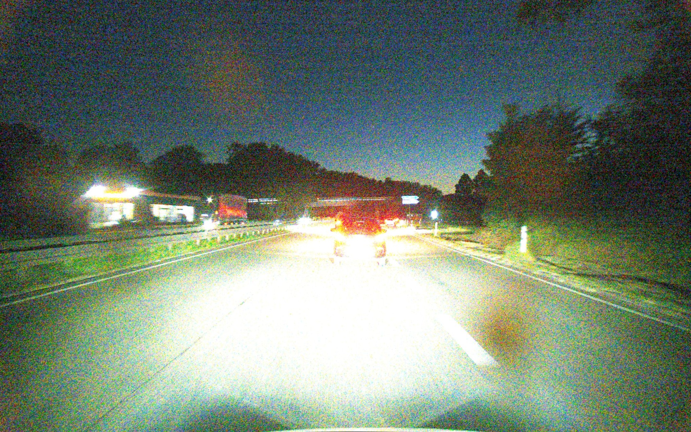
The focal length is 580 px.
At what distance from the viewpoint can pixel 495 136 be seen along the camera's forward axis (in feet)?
101

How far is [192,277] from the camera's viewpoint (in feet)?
45.9

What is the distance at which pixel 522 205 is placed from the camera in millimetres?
29173

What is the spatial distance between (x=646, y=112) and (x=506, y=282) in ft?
22.8

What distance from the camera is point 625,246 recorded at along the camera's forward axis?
701 inches

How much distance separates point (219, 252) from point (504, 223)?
583 inches

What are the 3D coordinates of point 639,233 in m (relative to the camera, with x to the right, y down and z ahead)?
(8.78, 0.60, 17.72)

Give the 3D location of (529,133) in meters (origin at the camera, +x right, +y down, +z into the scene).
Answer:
(8.46, -3.59, 27.52)

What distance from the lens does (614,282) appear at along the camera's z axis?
12.8 meters

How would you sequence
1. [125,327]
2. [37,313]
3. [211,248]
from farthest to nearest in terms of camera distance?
[211,248] → [37,313] → [125,327]

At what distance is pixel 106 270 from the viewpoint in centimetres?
1477

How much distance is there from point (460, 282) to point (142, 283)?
728 centimetres

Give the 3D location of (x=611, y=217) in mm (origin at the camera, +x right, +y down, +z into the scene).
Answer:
(8875, 179, 19799)

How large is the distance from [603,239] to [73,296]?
54.1ft

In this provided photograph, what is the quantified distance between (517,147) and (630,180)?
29.0ft

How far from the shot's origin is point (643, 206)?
59.0 ft

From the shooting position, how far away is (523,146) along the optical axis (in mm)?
29891

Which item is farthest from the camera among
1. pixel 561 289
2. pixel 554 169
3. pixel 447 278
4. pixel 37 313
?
pixel 554 169

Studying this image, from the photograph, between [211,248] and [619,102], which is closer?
[619,102]

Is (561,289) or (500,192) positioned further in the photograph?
(500,192)

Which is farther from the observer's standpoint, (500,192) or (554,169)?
(500,192)

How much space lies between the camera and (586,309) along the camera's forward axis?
9824 millimetres

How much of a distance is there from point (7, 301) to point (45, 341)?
3751 millimetres
